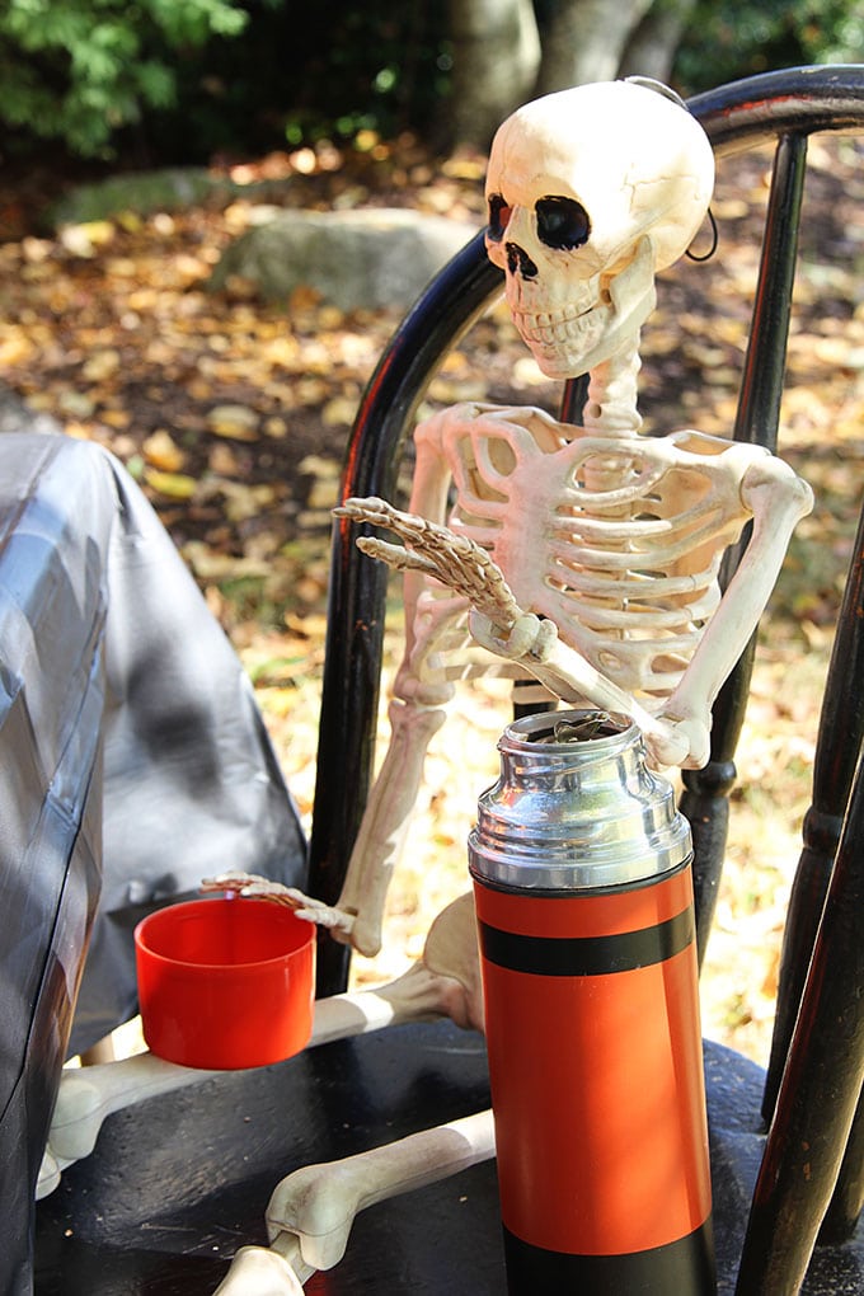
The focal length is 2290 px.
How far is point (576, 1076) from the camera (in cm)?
96.5
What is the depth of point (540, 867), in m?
0.947
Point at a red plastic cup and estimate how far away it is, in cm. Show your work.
Location: (225, 982)
Edge pixels: (137, 973), (314, 991)
Span in pixels = sqrt((314 - 137)**2 + (991 - 973)**2) = 178 px
Physical span ~ 9.0 cm
Distance = focal length * physical span / span in pixels = 2290 * 9.0 / 178 = 115.8 cm
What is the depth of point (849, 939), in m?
0.929
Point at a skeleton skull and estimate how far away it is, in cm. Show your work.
Location: (592, 215)
Edge pixels: (545, 374), (632, 83)
Span in pixels = sqrt((632 - 545)**2 + (374 - 83)**2) = 304 px
Physical span ~ 14.3 cm
Distance = focal length * physical span / span in pixels = 2290 * 14.3 / 304 = 107.7 cm
